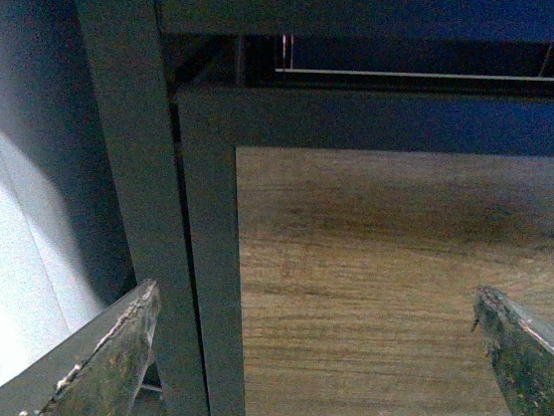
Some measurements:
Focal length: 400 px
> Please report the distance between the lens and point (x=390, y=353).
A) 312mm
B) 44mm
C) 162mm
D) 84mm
A) 312mm
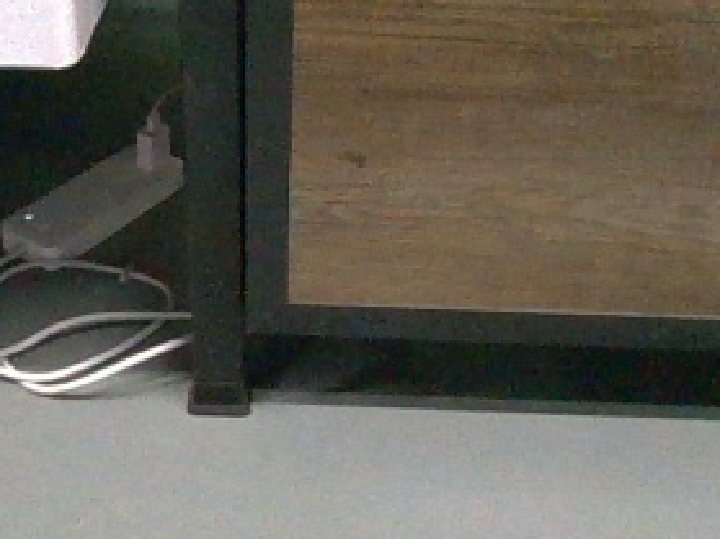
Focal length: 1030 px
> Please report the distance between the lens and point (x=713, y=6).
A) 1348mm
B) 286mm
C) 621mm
C) 621mm
